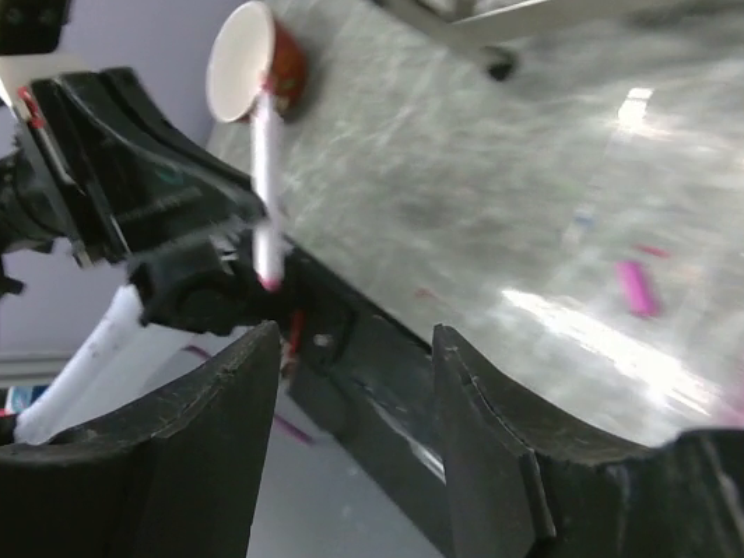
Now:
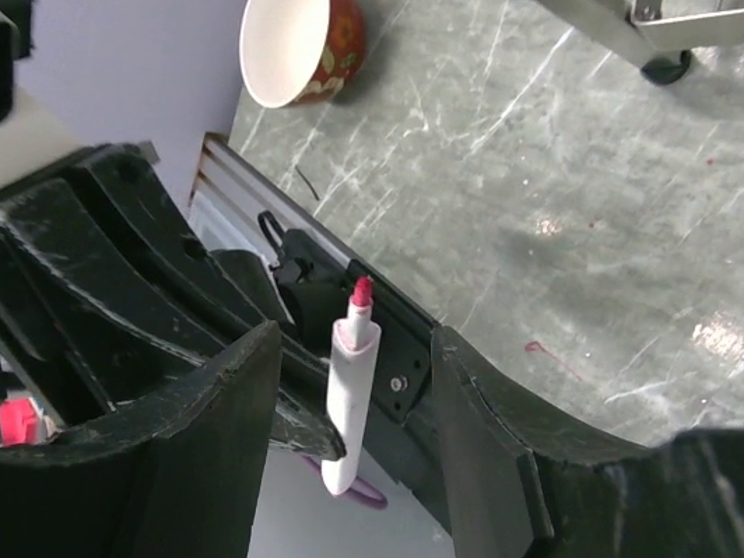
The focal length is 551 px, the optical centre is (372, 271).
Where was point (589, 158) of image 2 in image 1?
[456, 141]
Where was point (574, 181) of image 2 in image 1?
[447, 159]
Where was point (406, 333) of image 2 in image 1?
[332, 299]
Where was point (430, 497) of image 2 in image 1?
[346, 438]
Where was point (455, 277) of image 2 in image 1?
[367, 248]
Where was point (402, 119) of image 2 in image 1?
[331, 129]
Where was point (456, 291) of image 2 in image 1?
[368, 259]
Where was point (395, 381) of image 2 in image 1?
[318, 336]
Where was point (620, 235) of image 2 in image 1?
[477, 195]
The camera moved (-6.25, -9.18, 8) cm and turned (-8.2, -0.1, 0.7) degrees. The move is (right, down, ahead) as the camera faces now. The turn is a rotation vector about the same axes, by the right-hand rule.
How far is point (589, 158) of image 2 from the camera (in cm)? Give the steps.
Same point in image 1: (456, 141)
Lens distortion: small
With the camera's turn undone = (456, 141) rotated by (8.2, 0.1, -0.7) degrees = (459, 53)
Shift in x = 459 − 589 = -130 px
Pixels from centre = 459 − 372 = 87 px
Depth = (focal length × move right − pixels from centre × move ahead) / shift = (551 × (-6.25) − 87 × 8) / (-130) = (-3443.75 − 696) / (-130) = -4139.75 / (-130) = 31.8 cm
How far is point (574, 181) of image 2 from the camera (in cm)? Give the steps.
Same point in image 1: (447, 159)
Lens distortion: small
With the camera's turn undone = (447, 159) rotated by (8.2, 0.1, -0.7) degrees = (449, 73)
Shift in x = 449 − 574 = -125 px
Pixels from centre = 449 − 372 = 77 px
Depth = (focal length × move right − pixels from centre × move ahead) / shift = (551 × (-6.25) − 77 × 8) / (-125) = (-3443.75 − 616) / (-125) = -4059.75 / (-125) = 32.5 cm
